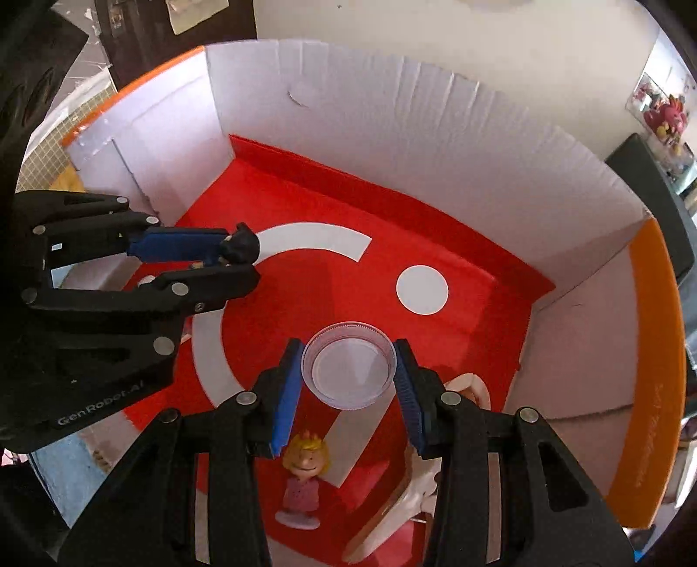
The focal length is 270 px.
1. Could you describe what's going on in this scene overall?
Black gripper jaws with blue pads reach over an open cardboard box with a red bottom marked with white shapes. One gripper holds a small round clear item, and a yellow-haired figurine in a pink dress and a pale wooden-looking object are also in the box. Another black gripper arm reaches in from the left.
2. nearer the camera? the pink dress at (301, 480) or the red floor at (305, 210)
The pink dress
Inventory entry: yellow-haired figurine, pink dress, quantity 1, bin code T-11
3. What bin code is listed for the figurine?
The figurine's bin code is T-11.
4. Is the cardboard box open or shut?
The cardboard box is open.
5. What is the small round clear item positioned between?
It is between the two blue-padded jaws of the gripper at the bottom of the view.
